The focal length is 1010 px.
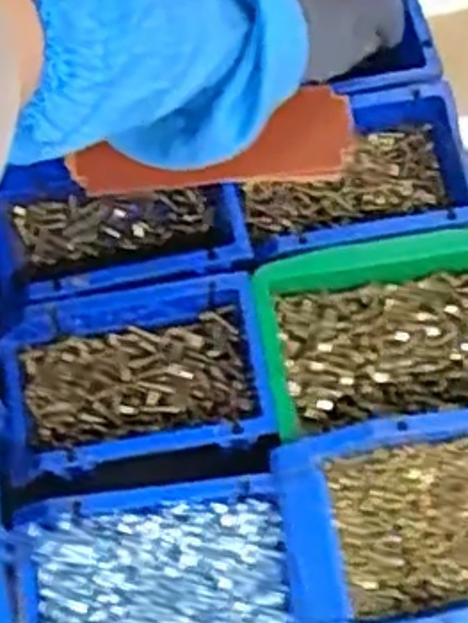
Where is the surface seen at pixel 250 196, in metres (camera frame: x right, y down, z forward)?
(0.011, -0.076, 0.666)

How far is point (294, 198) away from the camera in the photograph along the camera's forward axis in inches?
26.37

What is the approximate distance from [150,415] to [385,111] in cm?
25.4

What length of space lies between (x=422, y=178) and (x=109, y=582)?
0.326 m

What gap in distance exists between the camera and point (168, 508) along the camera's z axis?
579 mm

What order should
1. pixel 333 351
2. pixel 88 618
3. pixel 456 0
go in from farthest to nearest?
pixel 456 0 → pixel 333 351 → pixel 88 618

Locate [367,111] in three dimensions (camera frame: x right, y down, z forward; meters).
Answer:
(0.090, -0.135, 0.673)

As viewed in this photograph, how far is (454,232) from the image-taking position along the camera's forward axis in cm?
62.7

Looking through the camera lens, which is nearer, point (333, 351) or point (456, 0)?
point (333, 351)

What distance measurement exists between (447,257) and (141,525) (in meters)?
0.251

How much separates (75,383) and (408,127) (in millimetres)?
276

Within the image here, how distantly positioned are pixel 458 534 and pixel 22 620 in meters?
0.250

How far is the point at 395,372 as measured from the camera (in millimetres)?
644

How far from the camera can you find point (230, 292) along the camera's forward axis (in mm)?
618

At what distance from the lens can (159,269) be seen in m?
0.612

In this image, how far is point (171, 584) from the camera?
57.7 cm

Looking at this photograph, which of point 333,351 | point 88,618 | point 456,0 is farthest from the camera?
point 456,0

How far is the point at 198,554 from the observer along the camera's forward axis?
22.82 inches

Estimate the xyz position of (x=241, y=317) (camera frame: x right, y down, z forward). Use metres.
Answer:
(0.004, 0.004, 0.622)

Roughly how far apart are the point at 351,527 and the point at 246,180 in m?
0.221

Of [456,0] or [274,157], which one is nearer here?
[274,157]

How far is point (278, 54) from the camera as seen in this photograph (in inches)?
19.76
